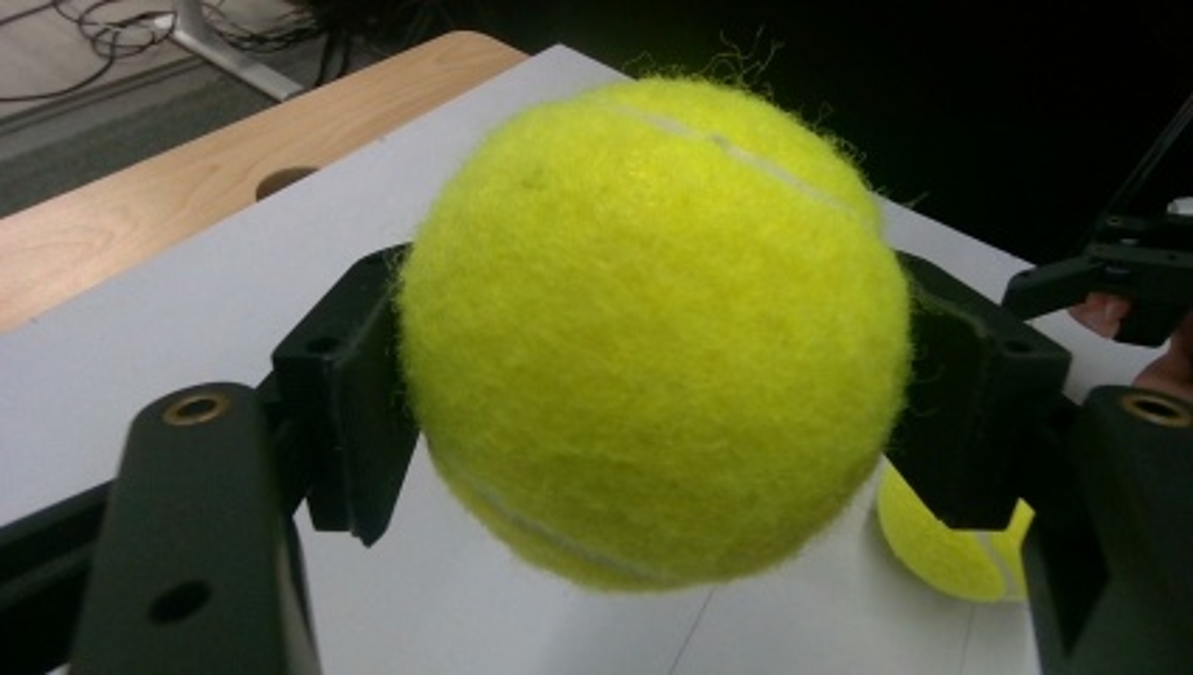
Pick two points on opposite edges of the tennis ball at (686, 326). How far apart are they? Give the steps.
Real size ≈ 6.6 cm
Edges: (412, 404), (900, 267)
Size in pixels = √((900 - 412)² + (404 - 267)²) = 507 px
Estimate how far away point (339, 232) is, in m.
0.326
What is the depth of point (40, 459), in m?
0.225
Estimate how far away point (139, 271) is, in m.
0.288
